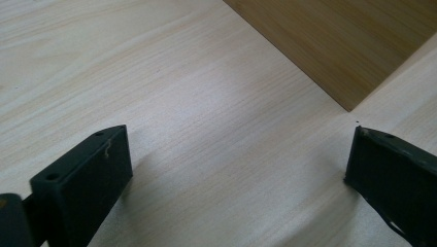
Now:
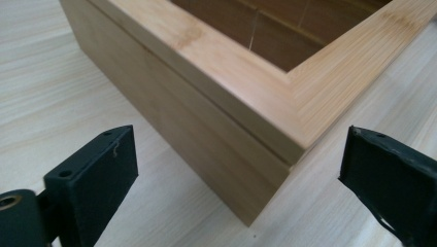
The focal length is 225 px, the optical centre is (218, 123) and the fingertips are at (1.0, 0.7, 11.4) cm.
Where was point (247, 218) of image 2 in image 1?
[349, 101]
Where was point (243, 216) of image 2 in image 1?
[344, 99]
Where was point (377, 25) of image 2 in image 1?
out of view
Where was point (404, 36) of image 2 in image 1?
out of view
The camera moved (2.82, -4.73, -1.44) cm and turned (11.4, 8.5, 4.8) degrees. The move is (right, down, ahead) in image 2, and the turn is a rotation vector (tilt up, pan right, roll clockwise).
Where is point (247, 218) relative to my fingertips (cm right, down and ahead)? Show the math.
In image 1: (349, 101)
Lens distortion: small
With the camera's turn undone = (349, 101) rotated by (-11.4, -8.5, -4.8) degrees = (307, 137)
Parallax in y = 137 - 218 = -81 px
Pixels from centre = 137 - 123 = 14 px
Depth = (focal length × move down - pixels from centre × move ahead) / parallax = (225 × (-4.73) - 14 × (-1.44)) / (-81) = (-1064.25 - (-20.16)) / (-81) = -1044.09 / (-81) = 12.9 cm
Right of the camera = (x - centre x) × depth / focal length = (247 - 218) × 12.9 / 225 = 1.7 cm
Down from the camera = (y - centre y) × depth / focal length = (218 - 123) × 12.9 / 225 = 5.4 cm
Offset = (right, down, depth) - fingertips = (1.7, 5.4, 12.9) - (1.0, 0.7, 11.4) = (0.7, 4.7, 1.5) cm
Between the fingers? no
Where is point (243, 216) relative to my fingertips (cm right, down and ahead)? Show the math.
In image 1: (344, 99)
Lens distortion: small
With the camera's turn undone = (344, 99) rotated by (-11.4, -8.5, -4.8) degrees = (302, 136)
Parallax in y = 136 - 216 = -80 px
Pixels from centre = 136 - 123 = 13 px
Depth = (focal length × move down - pixels from centre × move ahead) / parallax = (225 × (-4.73) - 13 × (-1.44)) / (-80) = (-1064.25 - (-18.72)) / (-80) = -1045.53 / (-80) = 13.1 cm
Right of the camera = (x - centre x) × depth / focal length = (243 - 218) × 13.1 / 225 = 1.5 cm
Down from the camera = (y - centre y) × depth / focal length = (216 - 123) × 13.1 / 225 = 5.4 cm
Offset = (right, down, depth) - fingertips = (1.5, 5.4, 13.1) - (1.0, 0.7, 11.4) = (0.5, 4.7, 1.7) cm
Between the fingers? no
